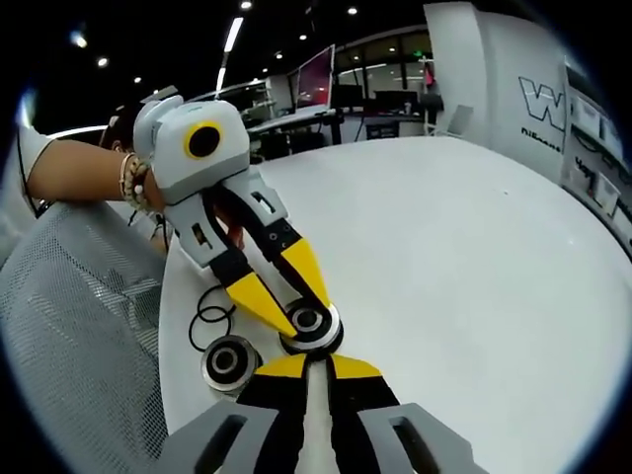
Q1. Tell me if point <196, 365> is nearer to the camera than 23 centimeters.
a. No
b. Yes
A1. b

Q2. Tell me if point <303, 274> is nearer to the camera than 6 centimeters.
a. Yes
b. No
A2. b

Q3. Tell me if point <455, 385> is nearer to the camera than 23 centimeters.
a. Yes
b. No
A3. a

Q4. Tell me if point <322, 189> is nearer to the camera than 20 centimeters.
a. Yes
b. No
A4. b

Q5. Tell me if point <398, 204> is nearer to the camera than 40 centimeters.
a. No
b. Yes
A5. b

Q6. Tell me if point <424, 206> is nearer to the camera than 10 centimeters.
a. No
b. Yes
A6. a

